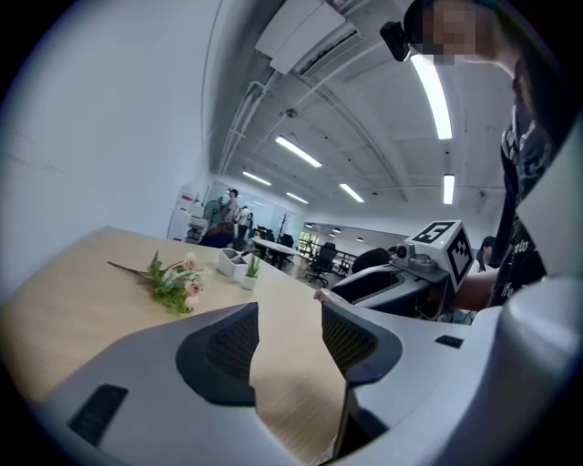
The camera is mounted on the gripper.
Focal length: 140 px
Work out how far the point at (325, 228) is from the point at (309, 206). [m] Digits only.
1.19
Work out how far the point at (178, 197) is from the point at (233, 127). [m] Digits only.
1.83
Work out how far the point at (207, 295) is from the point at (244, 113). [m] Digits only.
3.01
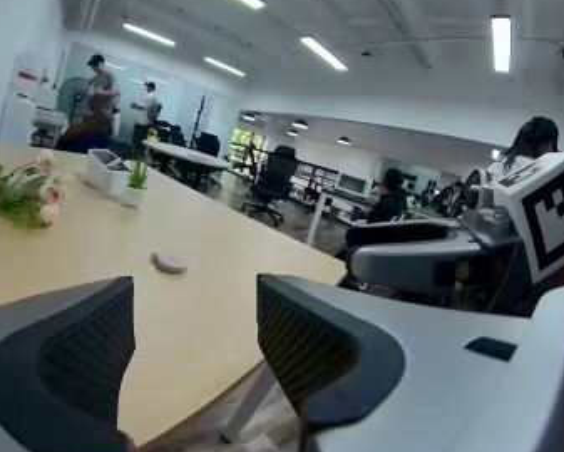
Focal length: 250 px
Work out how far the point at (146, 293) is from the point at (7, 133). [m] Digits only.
2.67
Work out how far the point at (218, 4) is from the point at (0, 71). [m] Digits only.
4.07
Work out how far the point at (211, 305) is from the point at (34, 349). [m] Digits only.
0.32
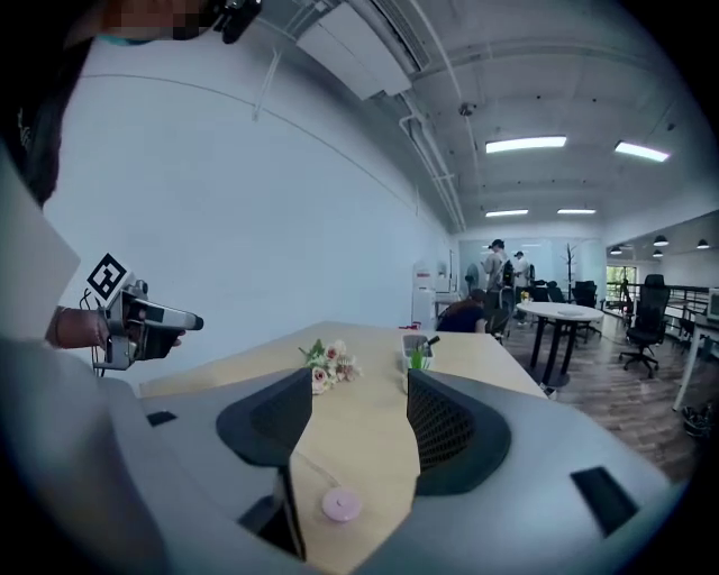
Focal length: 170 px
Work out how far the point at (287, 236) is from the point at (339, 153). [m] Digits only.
1.00
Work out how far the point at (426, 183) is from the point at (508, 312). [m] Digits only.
3.19
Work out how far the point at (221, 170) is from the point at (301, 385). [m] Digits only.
1.08
